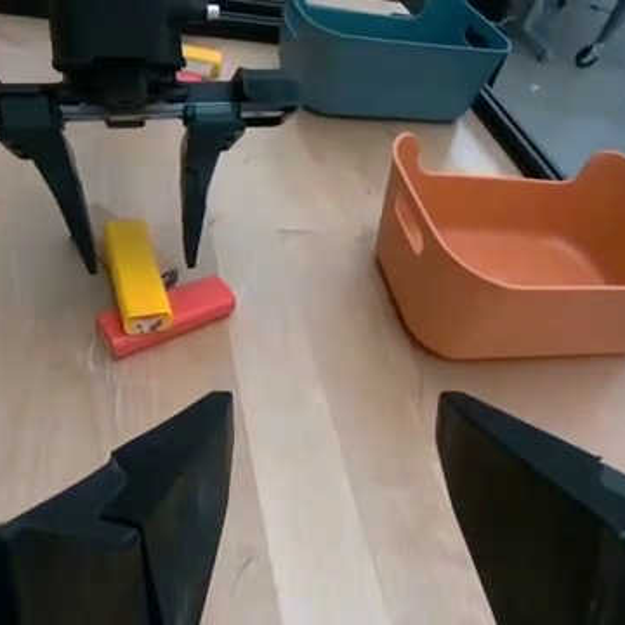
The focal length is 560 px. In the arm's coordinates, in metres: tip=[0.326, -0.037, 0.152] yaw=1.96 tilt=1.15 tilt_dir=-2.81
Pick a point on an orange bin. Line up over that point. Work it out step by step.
Orange bin: at (537, 268)
Where the gripper would land: below the picture
Error right in the picture ≈ 0.197 m
Error up in the picture ≈ 0.257 m
Picture right, in the arm's axes = (cos(yaw), sin(yaw)) = (cos(1.96), sin(1.96)) = (-0.379, 0.925)
Picture up, in the arm's axes = (-sin(yaw), cos(yaw)) = (-0.925, -0.379)
Move = error right * picture right + error up * picture up = 0.197 * (-0.379, 0.925) + 0.257 * (-0.925, -0.379) = (-0.312, 0.085) m
Goal = tip + move = (0.326, -0.037) + (-0.312, 0.085) = (0.014, 0.048) m
Length of the move = sqrt((-0.312)^2 + 0.085^2) = 0.323 m
Already lined up (within 0.02 m)? 0.323 >= 0.02, so no
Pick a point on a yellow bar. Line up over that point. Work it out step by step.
Yellow bar: at (132, 261)
Where the gripper would land: below the picture
Error right in the picture ≈ -0.081 m
Error up in the picture ≈ 0.172 m
Picture right, in the arm's axes = (cos(yaw), sin(yaw)) = (cos(1.96), sin(1.96)) = (-0.379, 0.925)
Picture up, in the arm's axes = (-sin(yaw), cos(yaw)) = (-0.925, -0.379)
Move = error right * picture right + error up * picture up = -0.081 * (-0.379, 0.925) + 0.172 * (-0.925, -0.379) = (-0.128, -0.140) m
Goal = tip + move = (0.326, -0.037) + (-0.128, -0.140) = (0.198, -0.177) m
Length of the move = sqrt((-0.128)^2 + (-0.140)^2) = 0.190 m
Already lined up (within 0.02 m)? 0.190 >= 0.02, so no
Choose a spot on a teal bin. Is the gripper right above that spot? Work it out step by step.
Teal bin: at (379, 66)
Where the gripper would land: below the picture
Error right in the picture ≈ 0.077 m
Error up in the picture ≈ 0.426 m
Picture right, in the arm's axes = (cos(yaw), sin(yaw)) = (cos(1.96), sin(1.96)) = (-0.379, 0.925)
Picture up, in the arm's axes = (-sin(yaw), cos(yaw)) = (-0.925, -0.379)
Move = error right * picture right + error up * picture up = 0.077 * (-0.379, 0.925) + 0.426 * (-0.925, -0.379) = (-0.423, -0.090) m
Goal = tip + move = (0.326, -0.037) + (-0.423, -0.090) = (-0.097, -0.127) m
Length of the move = sqrt((-0.423)^2 + (-0.090)^2) = 0.432 m
Lined up (within 0.02 m)? 0.432 >= 0.02, so no
